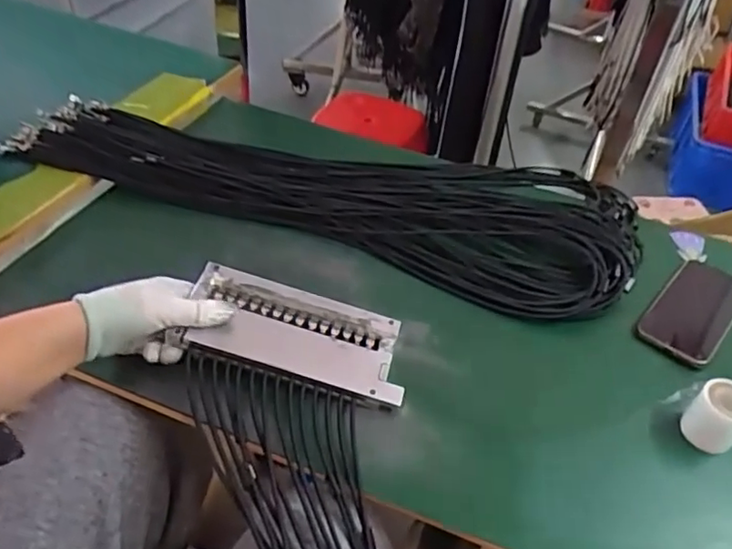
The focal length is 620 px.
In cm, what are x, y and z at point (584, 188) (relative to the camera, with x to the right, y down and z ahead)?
(28.7, -11.3, 80.4)

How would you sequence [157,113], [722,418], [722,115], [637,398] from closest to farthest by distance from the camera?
[722,418], [637,398], [157,113], [722,115]

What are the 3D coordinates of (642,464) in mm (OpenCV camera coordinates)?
(243, 168, 539)

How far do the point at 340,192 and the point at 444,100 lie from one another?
2.493 feet

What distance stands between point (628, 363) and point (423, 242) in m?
0.250

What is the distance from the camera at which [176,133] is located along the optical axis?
0.789 metres

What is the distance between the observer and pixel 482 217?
739 millimetres

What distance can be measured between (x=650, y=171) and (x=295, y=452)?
6.752 ft

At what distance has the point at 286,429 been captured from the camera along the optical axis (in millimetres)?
540

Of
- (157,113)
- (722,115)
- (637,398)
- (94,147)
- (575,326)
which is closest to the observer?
(637,398)

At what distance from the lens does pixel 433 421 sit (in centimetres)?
56.4

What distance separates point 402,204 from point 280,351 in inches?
10.73

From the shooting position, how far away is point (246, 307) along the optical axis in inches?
23.40

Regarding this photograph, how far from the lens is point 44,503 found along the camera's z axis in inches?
20.29

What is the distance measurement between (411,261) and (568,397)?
223mm

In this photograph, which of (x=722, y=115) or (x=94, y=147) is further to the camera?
(x=722, y=115)

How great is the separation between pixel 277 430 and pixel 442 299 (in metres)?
0.230

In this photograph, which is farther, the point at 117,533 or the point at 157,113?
the point at 157,113

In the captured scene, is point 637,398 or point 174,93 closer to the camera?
point 637,398

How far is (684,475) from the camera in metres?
0.538

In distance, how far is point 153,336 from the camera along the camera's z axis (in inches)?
22.32

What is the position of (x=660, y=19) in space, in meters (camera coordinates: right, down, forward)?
(0.618, -0.535, 1.285)

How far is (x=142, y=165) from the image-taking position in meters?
0.747
